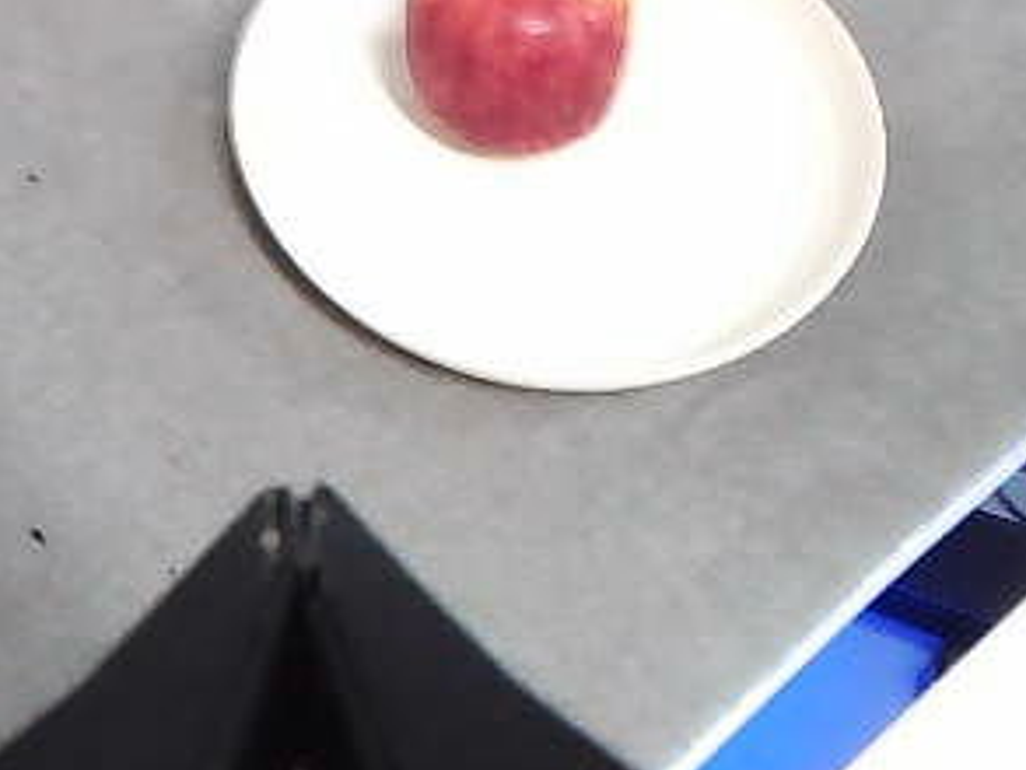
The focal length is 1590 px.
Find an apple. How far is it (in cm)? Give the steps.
Location: (516, 40)
Endpoints: (407, 31), (625, 31)
Span in pixels = 625 - 407 = 218 px
Actual span ≈ 6.5 cm
Distance = focal length × actual span / span in pixels = 1590 × 6.5 / 218 = 47.4 cm
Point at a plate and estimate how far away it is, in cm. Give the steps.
Location: (639, 253)
Endpoints: (232, 133), (884, 133)
Span in pixels = 884 - 232 = 652 px
Actual span ≈ 20.3 cm
Distance = focal length × actual span / span in pixels = 1590 × 20.3 / 652 = 49.5 cm
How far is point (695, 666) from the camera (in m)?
0.420
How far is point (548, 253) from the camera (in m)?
0.484
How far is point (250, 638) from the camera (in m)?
0.102
